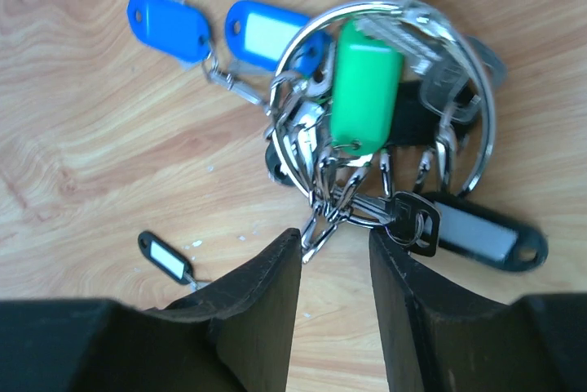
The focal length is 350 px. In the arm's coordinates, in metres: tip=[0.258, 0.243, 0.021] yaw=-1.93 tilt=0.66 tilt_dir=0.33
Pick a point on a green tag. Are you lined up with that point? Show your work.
Green tag: at (369, 61)
Spot straight below the gripper: (332, 231)
Offset right in the picture ≈ 0.019 m
Offset up in the picture ≈ 0.070 m
Picture right, in the arm's axes = (cos(yaw), sin(yaw)) = (cos(-1.93), sin(-1.93)) = (-0.352, -0.936)
Picture up, in the arm's axes = (-sin(yaw), cos(yaw)) = (0.936, -0.352)
Move = offset right × picture right + offset up × picture up = 0.019 × (-0.352, -0.936) + 0.070 × (0.936, -0.352) = (0.059, -0.042) m
Goal = tip + move = (0.258, 0.243) + (0.059, -0.042) = (0.317, 0.201) m
Distance to move = √(0.059² + (-0.042)²) = 0.072 m
Lined up (within 0.02 m)? 0.072 ≥ 0.02, so no
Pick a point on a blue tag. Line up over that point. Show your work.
Blue tag: at (170, 26)
Spot straight below the gripper: (332, 231)
Offset right in the picture ≈ -0.076 m
Offset up in the picture ≈ 0.085 m
Picture right, in the arm's axes = (cos(yaw), sin(yaw)) = (cos(-1.93), sin(-1.93)) = (-0.352, -0.936)
Picture up, in the arm's axes = (-sin(yaw), cos(yaw)) = (0.936, -0.352)
Move = offset right × picture right + offset up × picture up = -0.076 × (-0.352, -0.936) + 0.085 × (0.936, -0.352) = (0.106, 0.041) m
Goal = tip + move = (0.258, 0.243) + (0.106, 0.041) = (0.364, 0.284) m
Distance to move = √(0.106² + 0.041²) = 0.114 m
Lined up already (within 0.02 m)? 0.114 ≥ 0.02, so no
